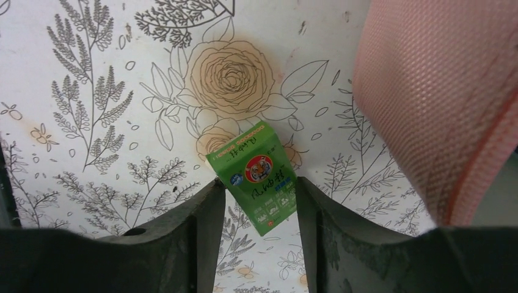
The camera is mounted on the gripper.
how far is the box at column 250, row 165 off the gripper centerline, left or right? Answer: 0.5 centimeters to the left
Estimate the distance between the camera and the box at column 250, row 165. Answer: around 13.1 centimeters
